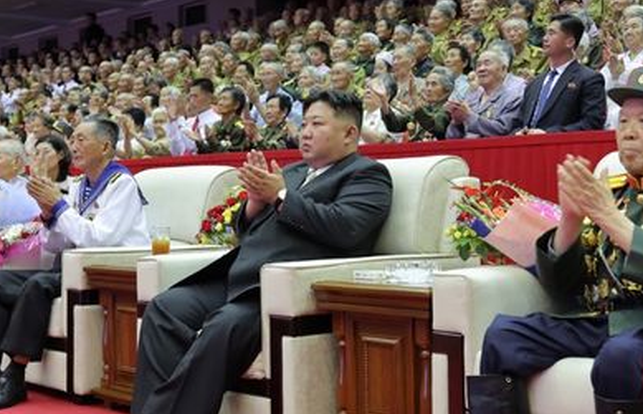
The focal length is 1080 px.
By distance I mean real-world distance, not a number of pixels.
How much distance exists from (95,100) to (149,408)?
7405 millimetres

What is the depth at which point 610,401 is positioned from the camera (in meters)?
2.15

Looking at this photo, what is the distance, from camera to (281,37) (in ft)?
33.2

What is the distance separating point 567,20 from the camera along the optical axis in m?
4.57

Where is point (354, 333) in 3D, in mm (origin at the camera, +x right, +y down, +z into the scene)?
(92, 349, 3011)

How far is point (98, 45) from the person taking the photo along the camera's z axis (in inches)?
557

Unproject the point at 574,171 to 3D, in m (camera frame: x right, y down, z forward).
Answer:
(0.54, -0.08, 2.30)

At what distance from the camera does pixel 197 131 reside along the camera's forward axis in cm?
698

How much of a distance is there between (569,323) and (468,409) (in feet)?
0.98

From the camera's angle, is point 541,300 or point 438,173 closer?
point 541,300

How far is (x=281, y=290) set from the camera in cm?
308

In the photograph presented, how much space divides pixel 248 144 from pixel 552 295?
3.30 meters

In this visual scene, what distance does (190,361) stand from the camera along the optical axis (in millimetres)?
3078

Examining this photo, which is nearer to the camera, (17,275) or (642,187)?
(642,187)

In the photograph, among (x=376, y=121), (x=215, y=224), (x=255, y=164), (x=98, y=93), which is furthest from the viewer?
(x=98, y=93)

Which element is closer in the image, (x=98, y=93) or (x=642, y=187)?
(x=642, y=187)

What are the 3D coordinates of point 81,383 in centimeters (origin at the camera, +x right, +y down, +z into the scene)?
(-86, 63, 395)

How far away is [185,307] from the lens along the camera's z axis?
332 centimetres

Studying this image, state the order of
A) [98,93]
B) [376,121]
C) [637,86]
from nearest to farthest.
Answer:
[637,86] < [376,121] < [98,93]

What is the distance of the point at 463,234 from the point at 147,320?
103cm

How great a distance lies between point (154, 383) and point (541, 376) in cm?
128

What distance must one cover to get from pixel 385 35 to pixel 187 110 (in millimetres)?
1801

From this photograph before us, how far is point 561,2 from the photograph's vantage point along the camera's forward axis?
6.40 metres
